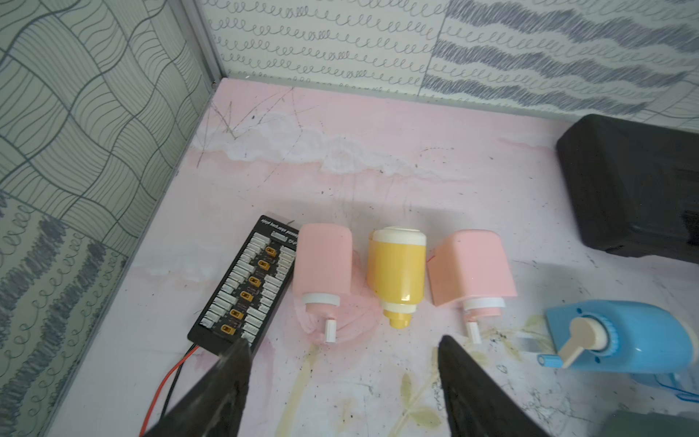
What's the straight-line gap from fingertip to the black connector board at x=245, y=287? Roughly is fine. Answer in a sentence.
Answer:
The straight-line distance between the gripper tips and the black connector board at x=245, y=287 is 21cm.
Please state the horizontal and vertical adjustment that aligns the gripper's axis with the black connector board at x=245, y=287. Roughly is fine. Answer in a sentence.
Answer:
It's 11cm to the left and 10cm down in the gripper's frame.
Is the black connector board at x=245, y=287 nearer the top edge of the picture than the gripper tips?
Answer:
Yes.
